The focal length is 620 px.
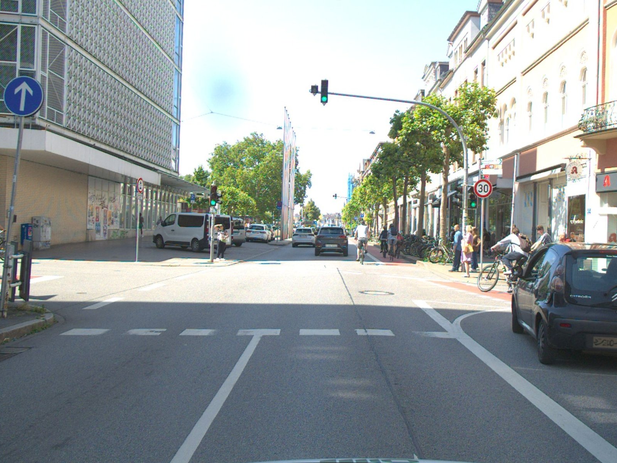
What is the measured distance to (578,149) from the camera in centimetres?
2533

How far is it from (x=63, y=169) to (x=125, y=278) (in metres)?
17.3

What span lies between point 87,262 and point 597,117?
64.2ft

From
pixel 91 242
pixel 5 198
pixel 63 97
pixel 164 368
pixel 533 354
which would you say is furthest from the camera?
pixel 91 242

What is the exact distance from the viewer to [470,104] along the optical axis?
2719cm

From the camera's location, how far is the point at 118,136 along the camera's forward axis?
38.0 metres

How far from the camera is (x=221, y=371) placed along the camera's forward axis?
22.7ft

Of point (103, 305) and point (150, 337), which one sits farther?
point (103, 305)

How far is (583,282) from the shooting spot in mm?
6925

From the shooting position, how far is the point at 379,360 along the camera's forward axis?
7328 millimetres

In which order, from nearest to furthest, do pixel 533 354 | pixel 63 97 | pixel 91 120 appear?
pixel 533 354, pixel 63 97, pixel 91 120

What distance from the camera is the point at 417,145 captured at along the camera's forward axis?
35714mm

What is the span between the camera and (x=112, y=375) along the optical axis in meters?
6.65

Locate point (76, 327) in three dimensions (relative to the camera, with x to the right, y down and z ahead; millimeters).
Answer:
(-3549, 1399, 9723)

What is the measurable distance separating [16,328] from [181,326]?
7.46 ft

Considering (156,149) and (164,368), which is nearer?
(164,368)

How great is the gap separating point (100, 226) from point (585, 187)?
27317mm

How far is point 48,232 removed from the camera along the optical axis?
30.2m

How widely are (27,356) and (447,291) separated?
1059cm

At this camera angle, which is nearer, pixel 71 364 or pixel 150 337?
pixel 71 364

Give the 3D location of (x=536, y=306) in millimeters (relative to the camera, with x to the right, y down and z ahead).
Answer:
(3029, 949, 8167)

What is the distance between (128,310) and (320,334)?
4234 millimetres

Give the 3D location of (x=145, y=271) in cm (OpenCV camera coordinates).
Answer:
(-535, 123, 2069)
